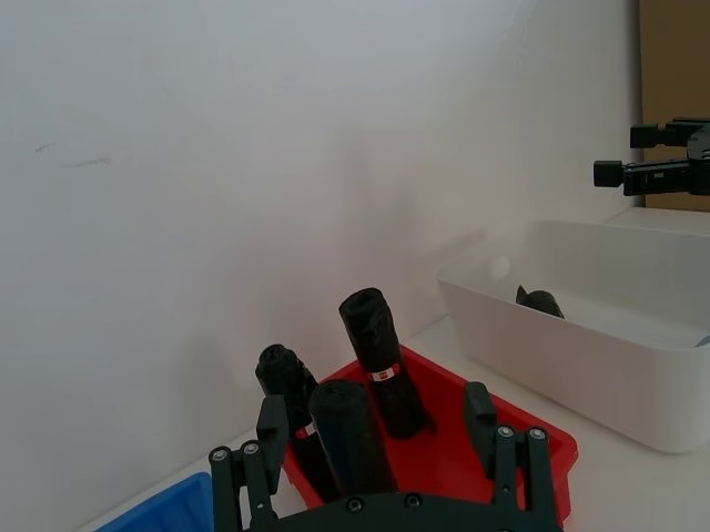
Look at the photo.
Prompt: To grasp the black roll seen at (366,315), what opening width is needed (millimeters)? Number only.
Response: 37

